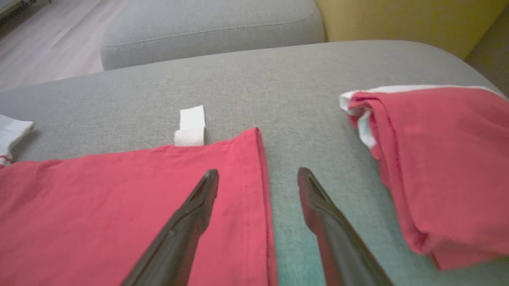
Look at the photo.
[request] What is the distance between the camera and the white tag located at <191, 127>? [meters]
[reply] It's roughly 0.197 m from the lens.
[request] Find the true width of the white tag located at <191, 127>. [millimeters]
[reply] About 26 mm, judging by the image.
